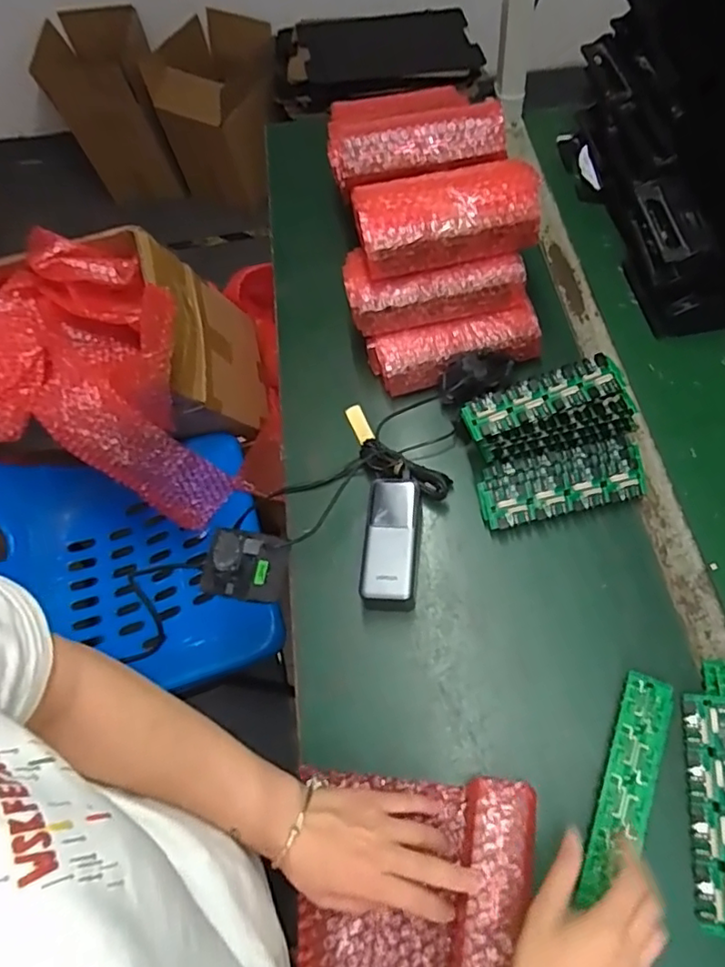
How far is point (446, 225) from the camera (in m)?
0.628
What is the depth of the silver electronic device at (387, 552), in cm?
61.2
